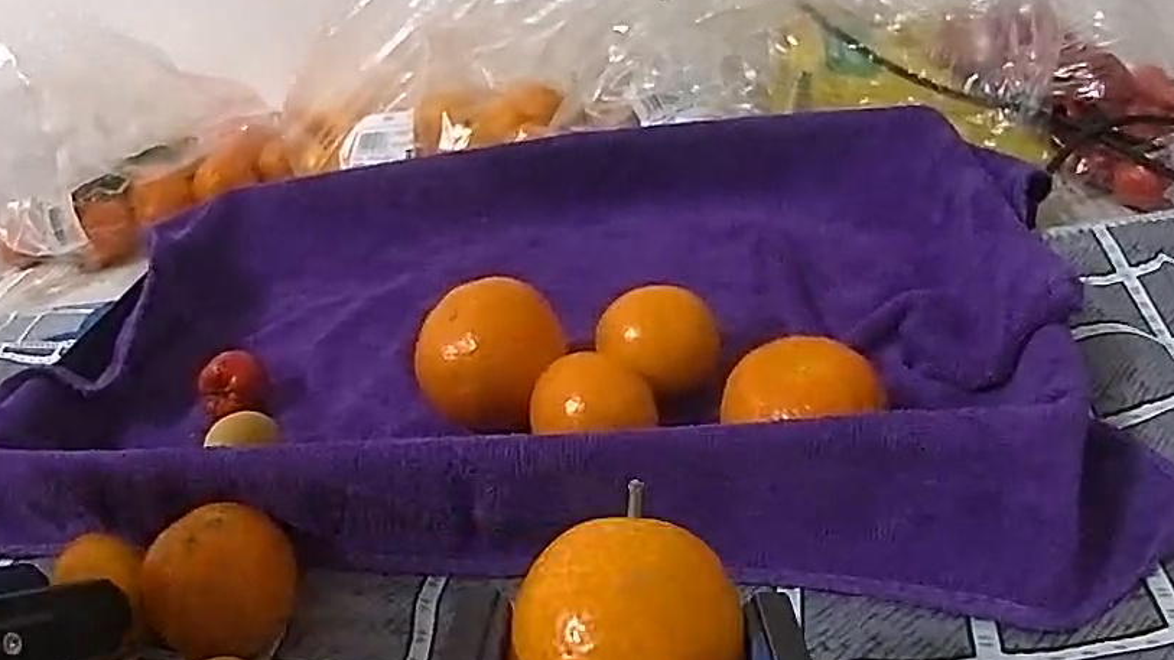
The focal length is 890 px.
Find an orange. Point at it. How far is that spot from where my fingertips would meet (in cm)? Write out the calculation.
Where the fingertips would meet: at (633, 637), depth ≈ 12.9 cm
Orange: at (627, 644), depth ≈ 10.0 cm
Forward = object depth - fingertip depth = 10.0 - 12.9 = -2.9 cm
Right of the fingertips ≈ -0.1 cm
Down from the fingertips ≈ -0.7 cm
Distance = √(forward² + right² + down²) = √((-2.9)² + (-0.1)² + (-0.7)²) = 3.0 cm
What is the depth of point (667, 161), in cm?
35.6
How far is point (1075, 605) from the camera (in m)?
0.166
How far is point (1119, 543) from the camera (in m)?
0.176
